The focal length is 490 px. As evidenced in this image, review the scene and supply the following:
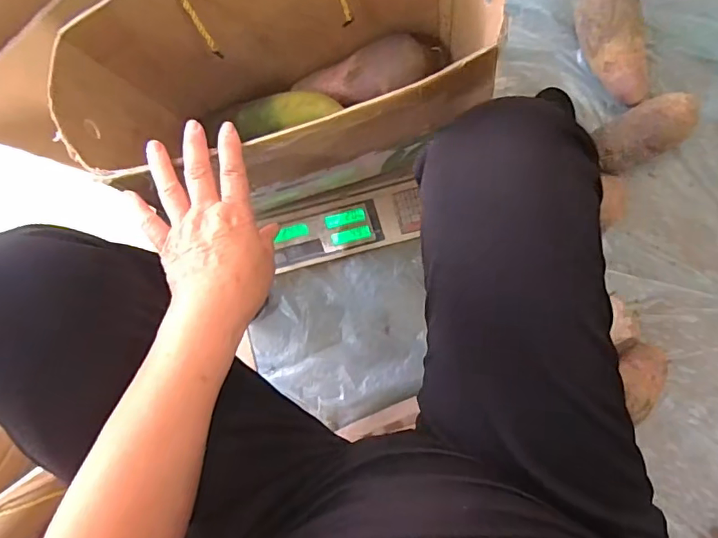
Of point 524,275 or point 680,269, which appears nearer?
point 524,275

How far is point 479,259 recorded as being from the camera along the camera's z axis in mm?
334

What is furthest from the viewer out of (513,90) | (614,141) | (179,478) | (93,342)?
(513,90)

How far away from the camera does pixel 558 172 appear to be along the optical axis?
313mm

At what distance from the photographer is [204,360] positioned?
0.332m

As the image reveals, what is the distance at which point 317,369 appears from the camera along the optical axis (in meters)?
0.752

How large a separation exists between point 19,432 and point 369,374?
1.522 ft

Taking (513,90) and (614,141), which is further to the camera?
(513,90)

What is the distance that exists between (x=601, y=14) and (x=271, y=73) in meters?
0.447

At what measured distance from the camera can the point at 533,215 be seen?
0.322 m

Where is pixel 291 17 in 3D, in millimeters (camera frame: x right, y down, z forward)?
(-72, -273, 527)

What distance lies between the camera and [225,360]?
0.349 m

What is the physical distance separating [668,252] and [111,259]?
28.32 inches

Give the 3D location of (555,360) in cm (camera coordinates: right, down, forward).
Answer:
(13.3, 6.1, 33.0)

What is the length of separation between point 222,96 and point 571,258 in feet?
1.686

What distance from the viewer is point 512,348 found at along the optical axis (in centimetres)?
33.3

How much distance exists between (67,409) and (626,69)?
2.424 feet

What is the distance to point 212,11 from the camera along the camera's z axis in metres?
0.497

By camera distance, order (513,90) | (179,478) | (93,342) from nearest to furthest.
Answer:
(179,478), (93,342), (513,90)

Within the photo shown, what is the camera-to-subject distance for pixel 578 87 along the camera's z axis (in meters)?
0.706

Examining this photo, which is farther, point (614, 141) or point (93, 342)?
point (614, 141)

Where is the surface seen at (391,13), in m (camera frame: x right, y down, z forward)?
(0.040, -0.305, 0.574)

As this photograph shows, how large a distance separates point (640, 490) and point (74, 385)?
43.4cm
